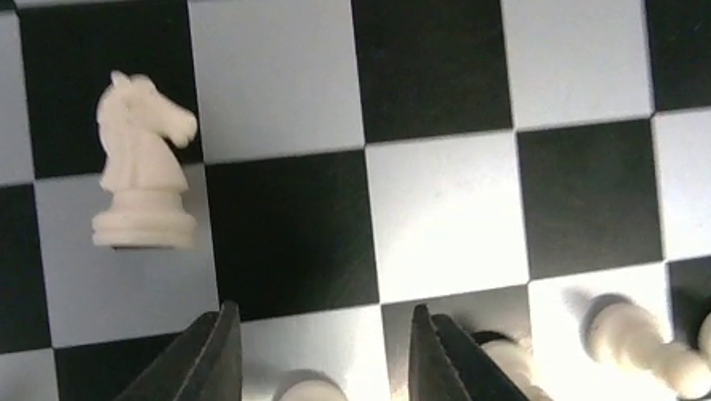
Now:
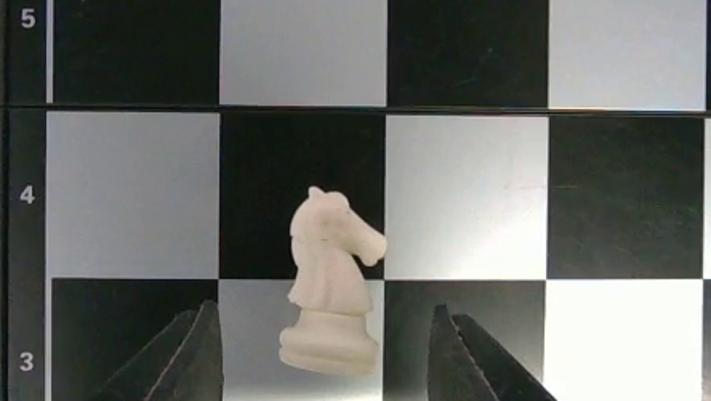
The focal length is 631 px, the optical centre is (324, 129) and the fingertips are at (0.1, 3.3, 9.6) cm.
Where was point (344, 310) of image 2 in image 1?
[154, 186]
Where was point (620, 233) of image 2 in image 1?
[431, 94]
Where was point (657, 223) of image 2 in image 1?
[465, 82]
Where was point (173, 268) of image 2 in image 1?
out of view
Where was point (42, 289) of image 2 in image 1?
out of view
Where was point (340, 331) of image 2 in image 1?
[152, 206]
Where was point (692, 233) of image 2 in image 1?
[499, 88]
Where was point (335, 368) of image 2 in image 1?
[148, 239]
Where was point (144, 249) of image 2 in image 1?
out of view
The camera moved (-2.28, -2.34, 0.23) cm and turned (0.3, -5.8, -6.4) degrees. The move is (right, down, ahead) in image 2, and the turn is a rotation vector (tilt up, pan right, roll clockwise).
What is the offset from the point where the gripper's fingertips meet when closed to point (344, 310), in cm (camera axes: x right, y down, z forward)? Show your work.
Same point in image 1: (154, 186)
Lens distortion: small
Without the rotation = (154, 186) rotated by (-0.3, 5.8, 6.4) degrees = (215, 173)
Parallax in y = 173 − 310 = -137 px
Pixels from centre = 173 − 129 = 44 px
Depth = (focal length × move down − pixels from centre × move ahead) / parallax = (631 × (-2.34) − 44 × 0.23) / (-137) = (-1476.54 − 10.12) / (-137) = -1486.66 / (-137) = 10.9 cm
Right of the camera = (x − centre x) × depth / focal length = (344 − 324) × 10.9 / 631 = 0.3 cm
Down from the camera = (y − centre y) × depth / focal length = (310 − 129) × 10.9 / 631 = 3.1 cm
Offset = (right, down, depth) − fingertips = (0.3, 3.1, 10.9) − (0.1, 3.3, 9.6) = (0.2, -0.2, 1.3) cm
Would the fingertips close on that exact spot? maybe
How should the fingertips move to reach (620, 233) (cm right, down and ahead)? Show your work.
Same point in image 1: (431, 94)
Lens distortion: small
Without the rotation = (431, 94) rotated by (-0.3, 5.8, 6.4) degrees = (501, 113)
Parallax in y = 113 − 233 = -120 px
Pixels from centre = 113 − 129 = -16 px
Depth = (focal length × move down − pixels from centre × move ahead) / parallax = (631 × (-2.34) − (-16) × 0.23) / (-120) = (-1476.54 − (-3.68)) / (-120) = -1472.86 / (-120) = 12.3 cm
Right of the camera = (x − centre x) × depth / focal length = (620 − 324) × 12.3 / 631 = 5.8 cm
Down from the camera = (y − centre y) × depth / focal length = (233 − 129) × 12.3 / 631 = 2.0 cm
Offset = (right, down, depth) − fingertips = (5.8, 2.0, 12.3) − (0.1, 3.3, 9.6) = (5.7, -1.3, 2.7) cm
Would the fingertips close on that exact spot? no
